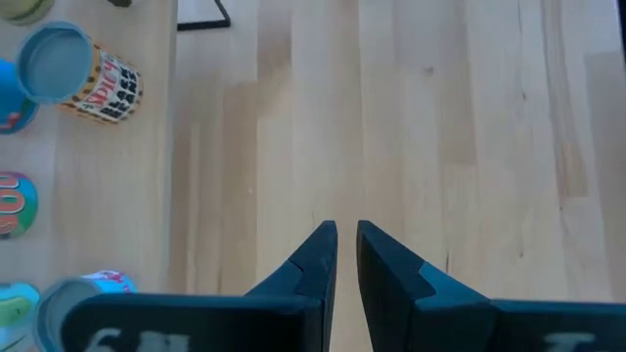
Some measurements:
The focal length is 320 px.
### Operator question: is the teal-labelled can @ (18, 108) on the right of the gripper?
no

